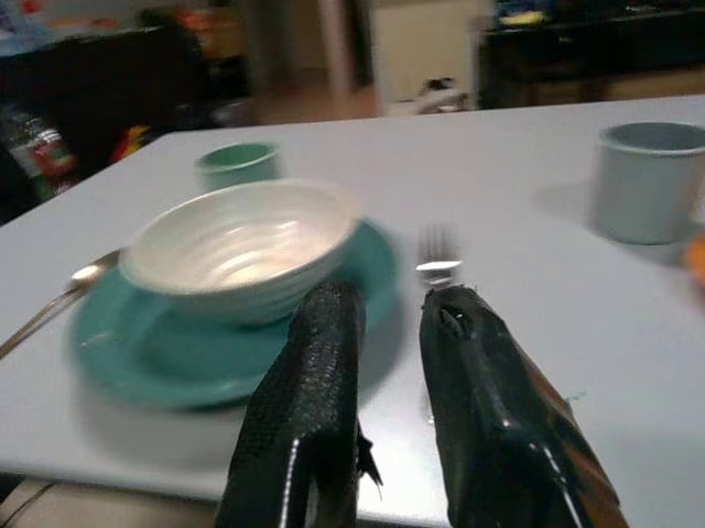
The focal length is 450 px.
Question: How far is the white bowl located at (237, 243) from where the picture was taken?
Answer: 13.6 inches

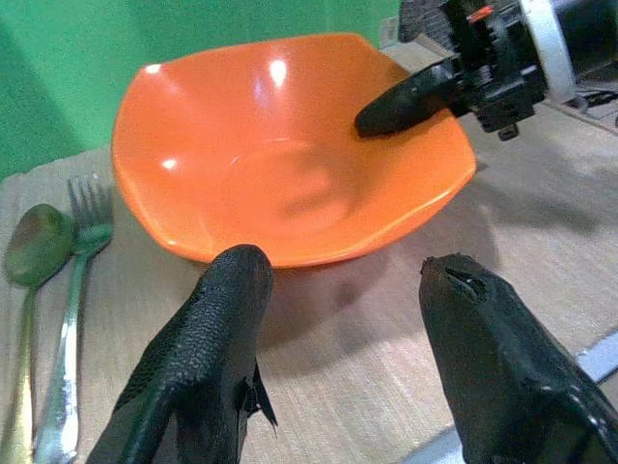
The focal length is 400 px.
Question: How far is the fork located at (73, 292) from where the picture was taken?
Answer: 9.2 inches

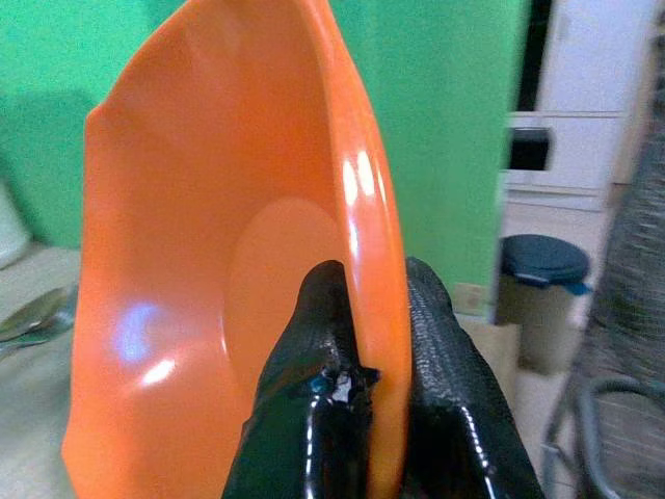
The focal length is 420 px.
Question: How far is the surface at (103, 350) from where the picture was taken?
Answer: 7.9 inches

